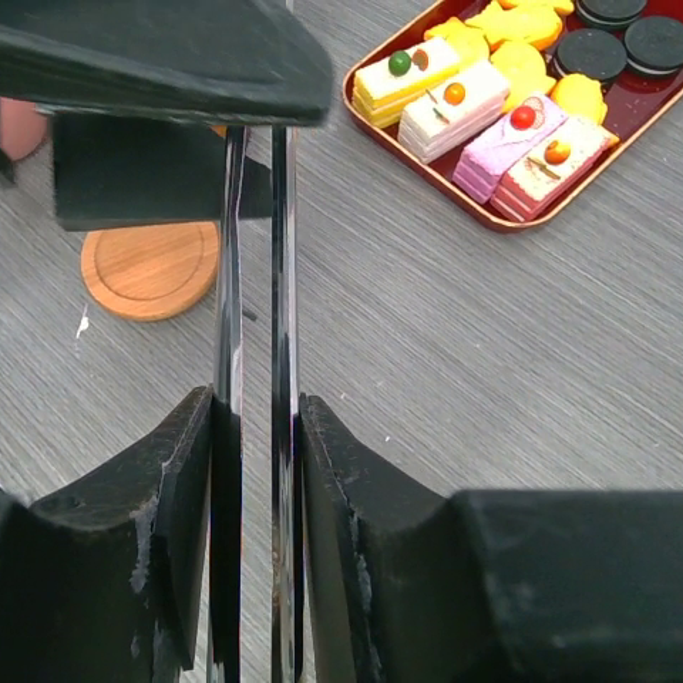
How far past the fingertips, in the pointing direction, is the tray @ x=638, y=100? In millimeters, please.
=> Close to 283 millimeters.
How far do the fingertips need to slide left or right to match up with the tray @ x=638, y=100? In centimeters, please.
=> For the tray @ x=638, y=100: 25.3 centimeters right.
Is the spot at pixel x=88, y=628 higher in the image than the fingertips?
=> No.
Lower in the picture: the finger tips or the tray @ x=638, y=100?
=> In the picture, the finger tips appear lower than the tray @ x=638, y=100.
